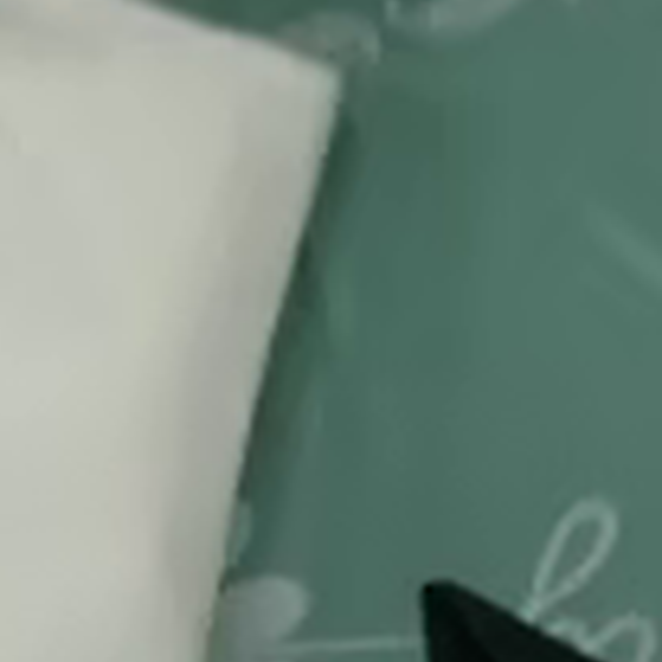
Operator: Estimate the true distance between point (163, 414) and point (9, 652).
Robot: Taking depth into account, point (163, 414) and point (9, 652) are 62 millimetres apart.
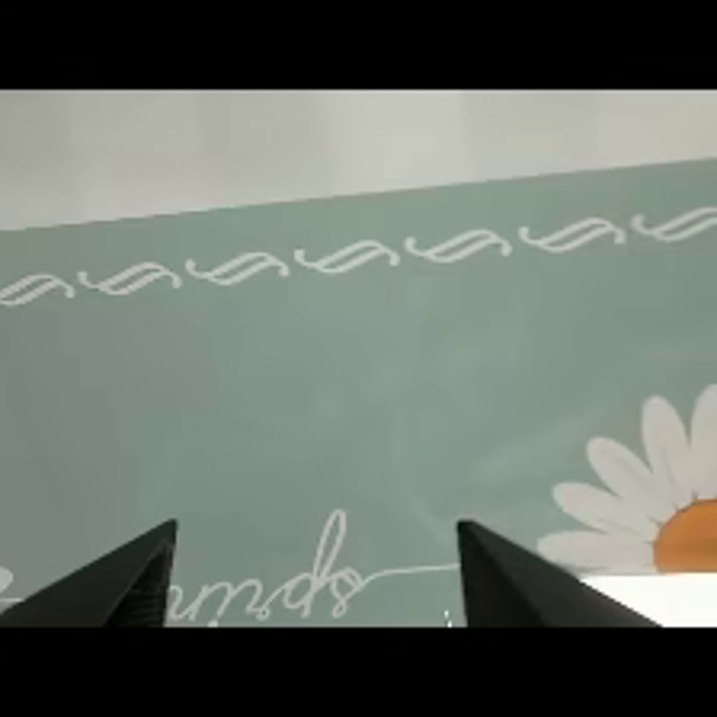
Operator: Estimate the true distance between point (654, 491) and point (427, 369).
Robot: Taking depth into account, point (654, 491) and point (427, 369) are 97 millimetres apart.
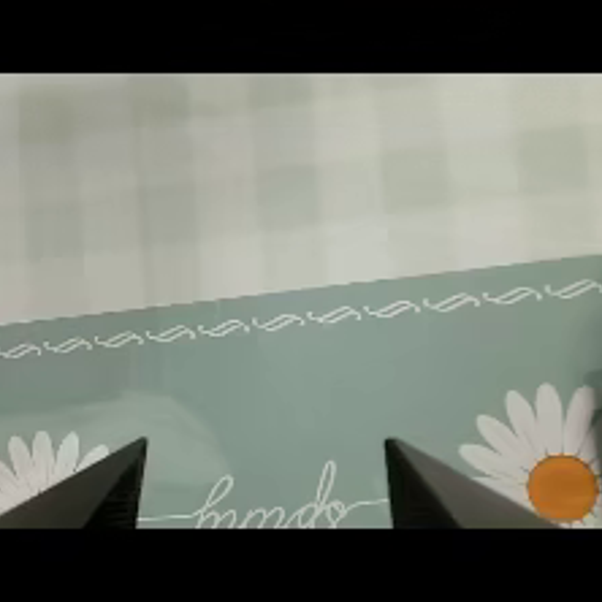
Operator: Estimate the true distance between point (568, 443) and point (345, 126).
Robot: Taking depth into account, point (568, 443) and point (345, 126) are 237 millimetres apart.
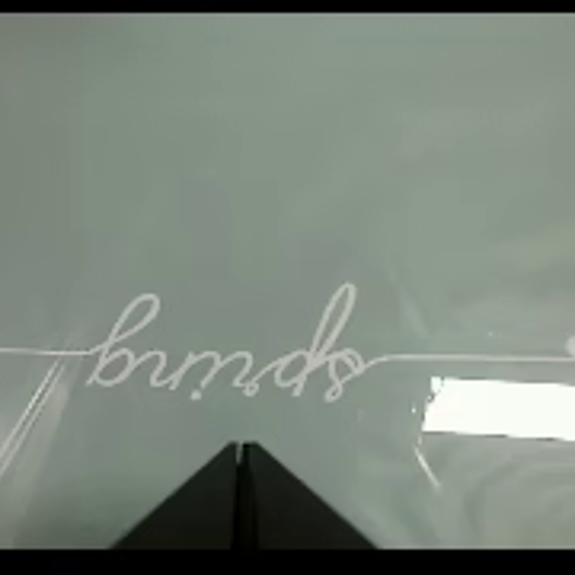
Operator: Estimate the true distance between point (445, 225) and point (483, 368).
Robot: Taking depth into account, point (445, 225) and point (483, 368) are 57 millimetres apart.
